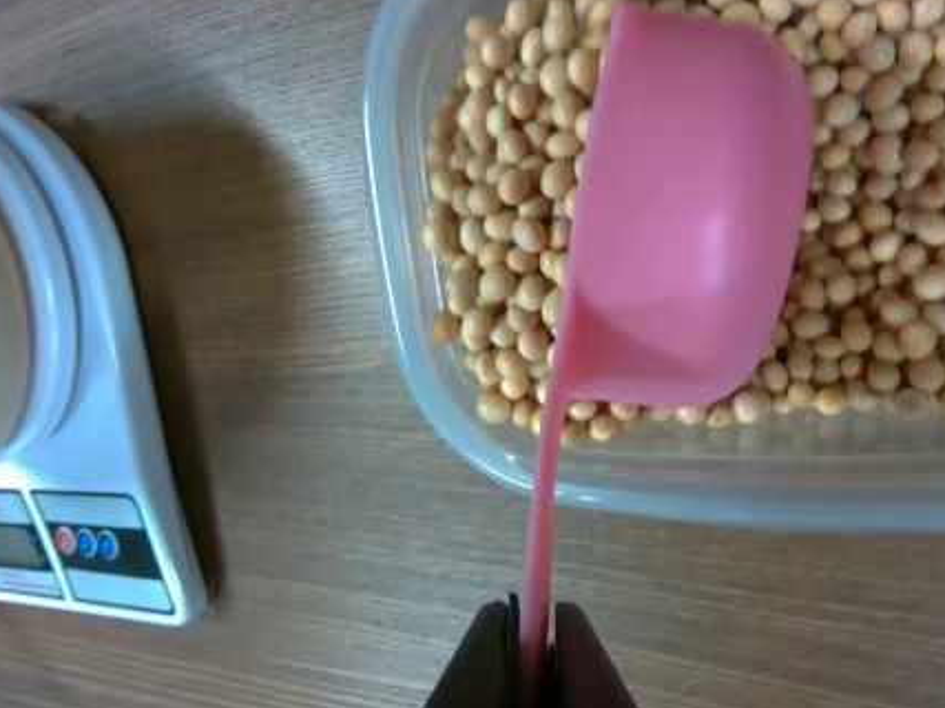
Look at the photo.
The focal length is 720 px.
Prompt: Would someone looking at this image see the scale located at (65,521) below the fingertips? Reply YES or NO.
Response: NO.

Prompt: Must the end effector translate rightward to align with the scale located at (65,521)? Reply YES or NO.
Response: NO

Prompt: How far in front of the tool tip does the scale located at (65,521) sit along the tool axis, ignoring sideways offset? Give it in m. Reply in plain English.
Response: Measured along the approach axis, the fingertips are short of the scale located at (65,521) by 0.175 m.

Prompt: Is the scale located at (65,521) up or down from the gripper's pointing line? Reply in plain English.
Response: To aim directly at the scale located at (65,521), the end effector must shift, in its own frame, down.

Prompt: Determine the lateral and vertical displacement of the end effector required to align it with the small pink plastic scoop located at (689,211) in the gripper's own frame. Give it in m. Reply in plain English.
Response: To line the gripper up with the small pink plastic scoop located at (689,211) in its own frame, it should move 0.024 m to the right and 0.048 m up.

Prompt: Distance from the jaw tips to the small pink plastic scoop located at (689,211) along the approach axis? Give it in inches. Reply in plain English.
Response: Depth-wise, along the approach, the small pink plastic scoop located at (689,211) lies in front of the fingers by 1.5 in.

